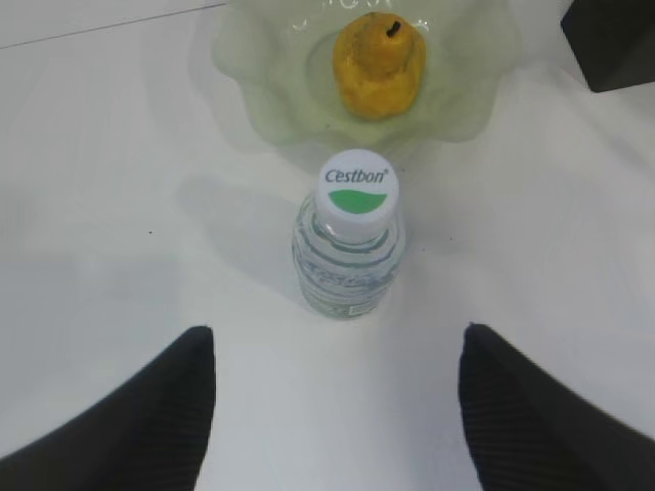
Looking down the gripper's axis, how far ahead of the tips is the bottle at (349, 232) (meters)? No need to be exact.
approximately 0.08 meters
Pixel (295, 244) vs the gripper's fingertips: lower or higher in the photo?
higher
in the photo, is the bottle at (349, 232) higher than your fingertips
yes
